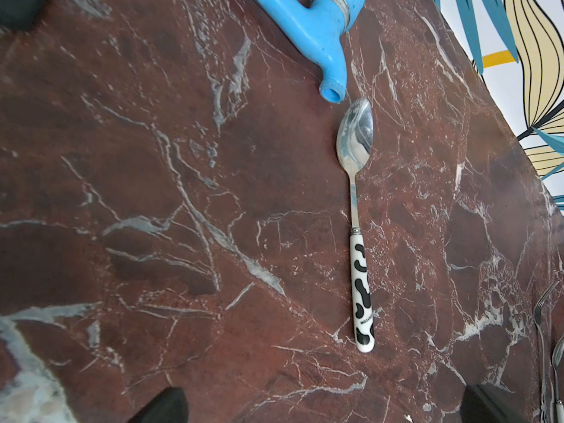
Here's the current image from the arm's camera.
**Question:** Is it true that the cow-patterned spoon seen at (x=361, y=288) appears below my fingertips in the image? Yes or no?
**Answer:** No

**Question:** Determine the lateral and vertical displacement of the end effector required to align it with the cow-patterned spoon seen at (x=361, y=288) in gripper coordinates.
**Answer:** 2.9 centimetres right, then 4.6 centimetres down

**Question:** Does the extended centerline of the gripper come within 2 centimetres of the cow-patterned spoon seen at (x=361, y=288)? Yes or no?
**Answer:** No

